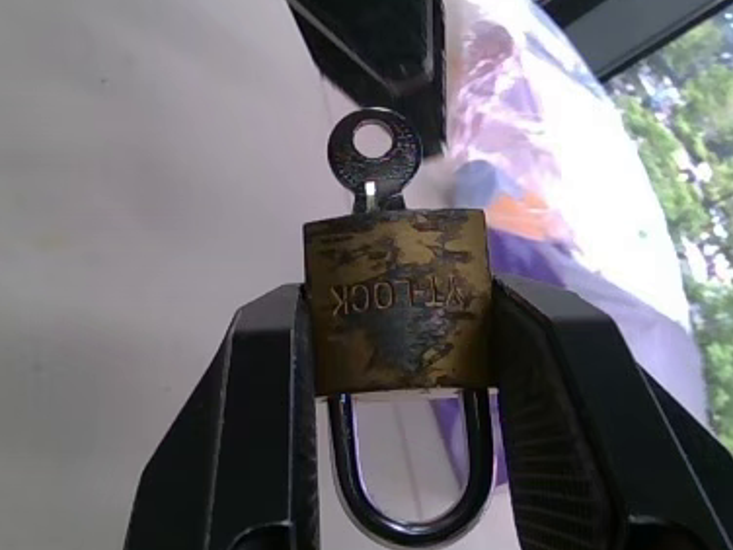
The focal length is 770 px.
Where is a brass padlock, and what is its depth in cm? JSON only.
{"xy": [396, 287], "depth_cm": 9.7}
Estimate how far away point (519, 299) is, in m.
0.091
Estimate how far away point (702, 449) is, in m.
0.066
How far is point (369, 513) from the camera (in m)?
0.097
